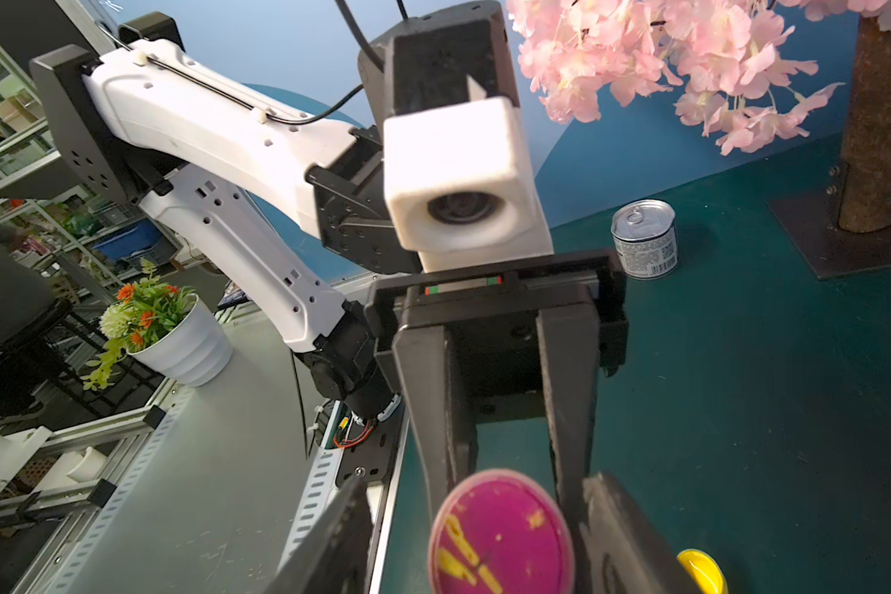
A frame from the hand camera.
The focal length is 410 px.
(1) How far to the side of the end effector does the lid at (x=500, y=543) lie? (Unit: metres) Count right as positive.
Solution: 0.006
